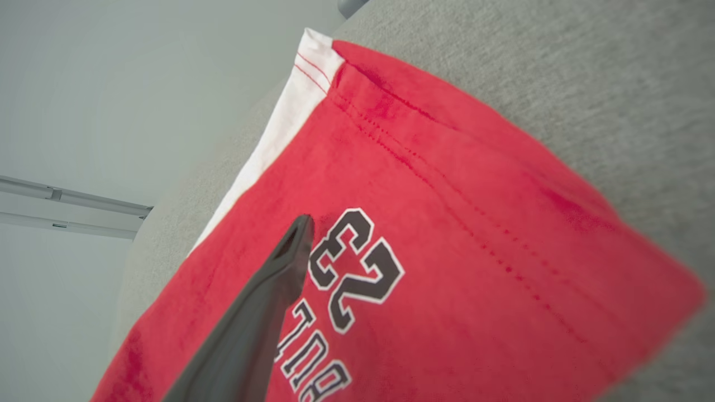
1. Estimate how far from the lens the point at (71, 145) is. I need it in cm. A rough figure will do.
65 cm
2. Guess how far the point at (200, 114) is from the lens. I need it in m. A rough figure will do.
0.70 m
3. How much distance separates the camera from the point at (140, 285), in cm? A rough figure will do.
33 cm
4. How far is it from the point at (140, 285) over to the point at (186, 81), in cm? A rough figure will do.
47 cm
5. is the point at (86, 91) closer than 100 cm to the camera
Yes
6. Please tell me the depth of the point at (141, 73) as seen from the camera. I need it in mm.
567 mm
